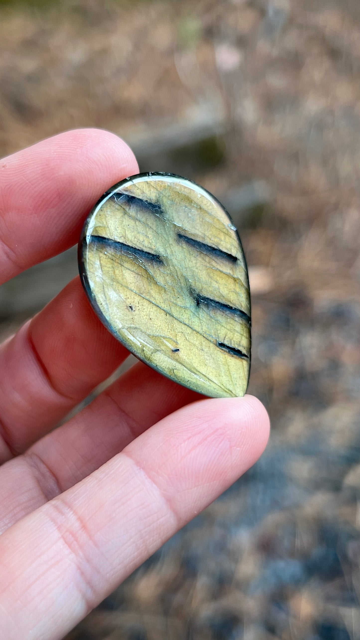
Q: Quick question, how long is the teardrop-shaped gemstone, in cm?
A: Approx. 4 cm
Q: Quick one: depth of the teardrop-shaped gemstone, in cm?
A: Approx. 13 cm
